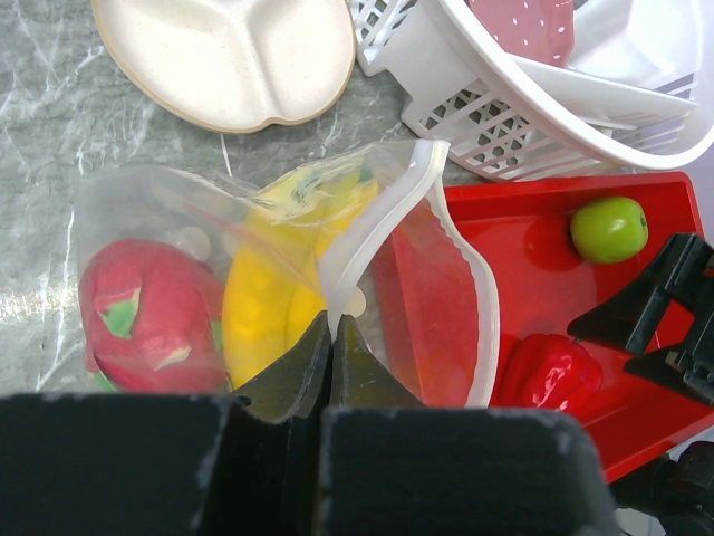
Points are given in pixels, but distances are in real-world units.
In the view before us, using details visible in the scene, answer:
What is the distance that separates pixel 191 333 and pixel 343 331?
0.161 meters

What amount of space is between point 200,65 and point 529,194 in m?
0.313

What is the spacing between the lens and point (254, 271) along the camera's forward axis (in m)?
0.237

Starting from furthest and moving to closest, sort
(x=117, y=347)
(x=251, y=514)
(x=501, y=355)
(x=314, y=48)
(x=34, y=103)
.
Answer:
(x=501, y=355) → (x=314, y=48) → (x=34, y=103) → (x=117, y=347) → (x=251, y=514)

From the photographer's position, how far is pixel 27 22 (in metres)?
0.324

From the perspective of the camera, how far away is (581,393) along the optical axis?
1.380ft

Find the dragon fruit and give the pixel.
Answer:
[151, 318]

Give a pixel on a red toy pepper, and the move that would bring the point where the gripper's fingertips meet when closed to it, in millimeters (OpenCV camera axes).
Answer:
(549, 372), offset (193, 80, 269)

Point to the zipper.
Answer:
[488, 314]

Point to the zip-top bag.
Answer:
(169, 213)

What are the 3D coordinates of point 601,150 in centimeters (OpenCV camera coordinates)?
(19.5, -9.5, 34.2)

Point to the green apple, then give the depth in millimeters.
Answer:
(610, 229), 473 millimeters

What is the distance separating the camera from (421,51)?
1.154 feet

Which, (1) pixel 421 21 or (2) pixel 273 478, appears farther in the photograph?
(1) pixel 421 21

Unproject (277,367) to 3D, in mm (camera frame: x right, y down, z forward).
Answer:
(-17, 21, 94)

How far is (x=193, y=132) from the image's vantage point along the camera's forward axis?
0.365 meters

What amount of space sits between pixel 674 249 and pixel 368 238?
0.303 meters

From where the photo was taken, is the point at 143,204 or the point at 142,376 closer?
the point at 142,376

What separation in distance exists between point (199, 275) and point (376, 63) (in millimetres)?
265

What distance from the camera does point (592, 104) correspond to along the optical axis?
1.169 ft

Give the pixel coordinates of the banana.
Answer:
(280, 280)

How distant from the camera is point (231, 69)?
0.362 metres

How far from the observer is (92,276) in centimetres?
25.2
